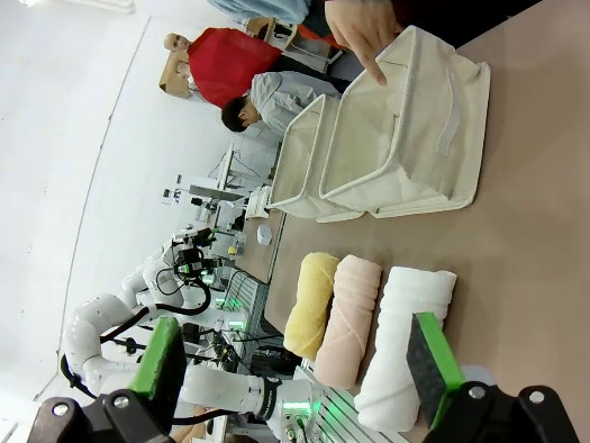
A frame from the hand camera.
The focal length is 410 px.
Prompt: Compute the norm of the vector from point (164, 68) to point (59, 247). I need it in feet.
Response: Around 8.7 feet, point to point.

Prompt: Given point (62, 98) and point (488, 147), return the one closer to the camera.
Response: Point (488, 147) is nearer the lens.

Prompt: Which of point (392, 347) and point (59, 247) is at the front, depth-wise?
Response: Point (392, 347), by the look of it.

Prompt: what depth is point (290, 337) at
I need it in feet.
Response: I'd estimate 2.6 feet.

Prompt: Can you tell how far point (192, 117) is from the camera (feet)?
Response: That's 16.8 feet.

